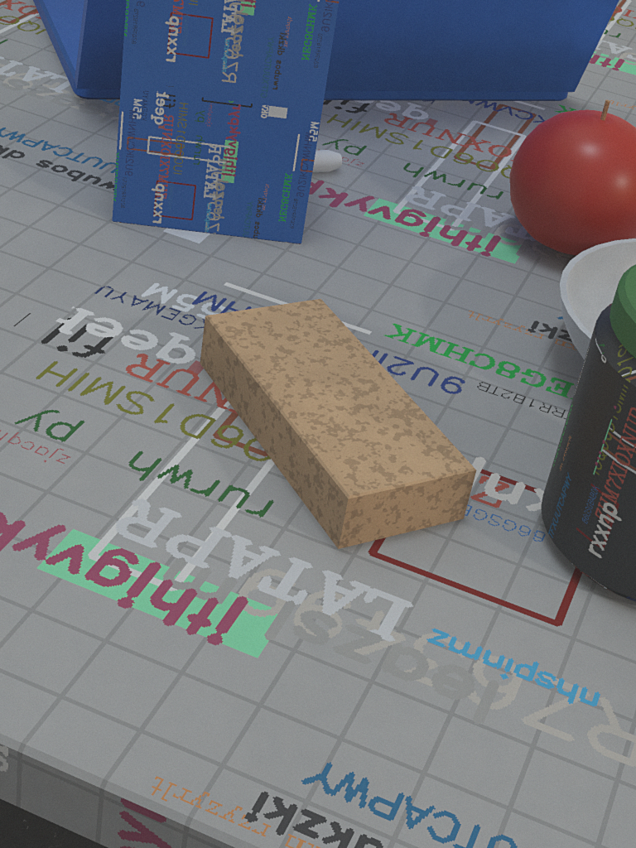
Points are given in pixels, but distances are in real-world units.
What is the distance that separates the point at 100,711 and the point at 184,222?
1.064ft

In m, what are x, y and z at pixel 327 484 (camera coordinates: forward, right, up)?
(0.519, 0.004, -0.022)

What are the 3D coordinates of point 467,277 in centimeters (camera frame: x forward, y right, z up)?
(70.8, 7.6, 7.5)

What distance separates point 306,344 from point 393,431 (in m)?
0.07

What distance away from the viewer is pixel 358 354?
0.58 m

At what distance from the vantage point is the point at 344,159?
80.1cm

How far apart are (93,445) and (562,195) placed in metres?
0.29

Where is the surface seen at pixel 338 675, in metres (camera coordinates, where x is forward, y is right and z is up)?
(0.469, 0.007, -0.085)

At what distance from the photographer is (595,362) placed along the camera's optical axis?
49.8cm

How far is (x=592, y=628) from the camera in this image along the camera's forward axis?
50.6cm

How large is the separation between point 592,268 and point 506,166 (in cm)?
17.5

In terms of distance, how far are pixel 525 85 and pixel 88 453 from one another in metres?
0.48

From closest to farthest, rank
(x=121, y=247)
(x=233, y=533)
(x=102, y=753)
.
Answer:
1. (x=102, y=753)
2. (x=233, y=533)
3. (x=121, y=247)

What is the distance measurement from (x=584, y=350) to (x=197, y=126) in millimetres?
217

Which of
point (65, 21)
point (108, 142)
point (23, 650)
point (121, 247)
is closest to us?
point (23, 650)

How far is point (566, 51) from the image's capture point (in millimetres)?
886

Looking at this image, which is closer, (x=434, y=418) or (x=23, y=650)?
(x=23, y=650)

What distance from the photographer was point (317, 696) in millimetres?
459

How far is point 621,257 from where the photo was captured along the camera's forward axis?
681mm

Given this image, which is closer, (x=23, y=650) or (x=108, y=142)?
(x=23, y=650)

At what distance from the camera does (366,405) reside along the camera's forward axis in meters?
0.56

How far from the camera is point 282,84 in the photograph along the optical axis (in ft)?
2.16

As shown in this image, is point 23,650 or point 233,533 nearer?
point 23,650
